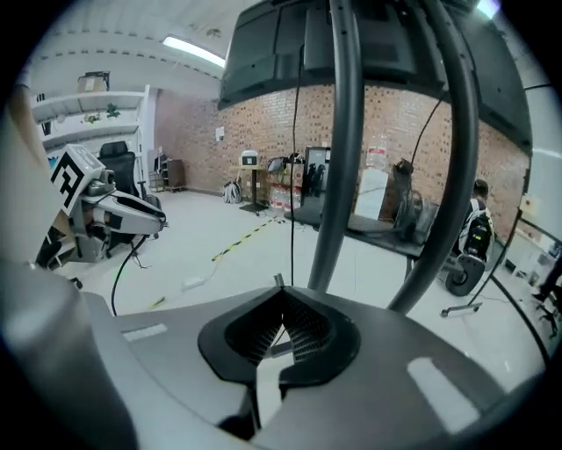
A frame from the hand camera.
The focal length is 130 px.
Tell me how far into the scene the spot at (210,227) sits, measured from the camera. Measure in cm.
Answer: Around 162.3 centimetres
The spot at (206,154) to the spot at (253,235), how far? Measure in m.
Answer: Around 3.003 metres
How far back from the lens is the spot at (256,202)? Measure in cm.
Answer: Around 267.5 centimetres
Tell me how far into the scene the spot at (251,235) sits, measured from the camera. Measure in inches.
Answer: Around 59.7 inches
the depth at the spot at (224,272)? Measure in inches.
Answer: Around 36.9 inches
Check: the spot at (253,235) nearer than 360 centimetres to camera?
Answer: Yes
